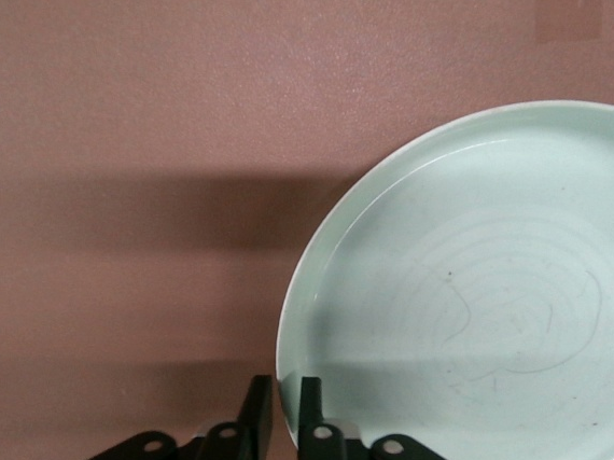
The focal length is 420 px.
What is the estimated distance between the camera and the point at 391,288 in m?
0.160

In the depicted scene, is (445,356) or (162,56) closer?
(162,56)

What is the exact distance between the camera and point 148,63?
14.4 cm

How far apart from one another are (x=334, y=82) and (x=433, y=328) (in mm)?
100

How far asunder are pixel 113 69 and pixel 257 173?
0.196ft

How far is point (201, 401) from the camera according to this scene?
6.68 inches

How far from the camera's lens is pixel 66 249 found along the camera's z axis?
156 mm

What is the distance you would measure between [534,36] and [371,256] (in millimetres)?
95

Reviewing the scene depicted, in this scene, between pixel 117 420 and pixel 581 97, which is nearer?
pixel 581 97

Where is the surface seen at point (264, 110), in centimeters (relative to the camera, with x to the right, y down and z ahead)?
(-1.5, -4.2, 14.8)

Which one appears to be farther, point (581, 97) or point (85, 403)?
point (85, 403)

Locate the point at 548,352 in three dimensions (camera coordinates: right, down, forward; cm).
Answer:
(9.9, 5.0, 16.7)

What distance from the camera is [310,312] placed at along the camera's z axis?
0.159 m

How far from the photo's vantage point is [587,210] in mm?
155

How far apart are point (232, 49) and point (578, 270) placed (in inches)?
6.04

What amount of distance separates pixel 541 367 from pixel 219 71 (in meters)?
0.170

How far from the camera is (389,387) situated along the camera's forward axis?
16.8 cm

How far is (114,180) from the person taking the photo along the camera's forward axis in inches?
5.97

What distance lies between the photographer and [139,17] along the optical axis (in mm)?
141

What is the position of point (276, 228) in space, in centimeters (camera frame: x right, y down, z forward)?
(-1.1, 0.0, 15.6)

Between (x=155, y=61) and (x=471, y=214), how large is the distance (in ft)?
0.407
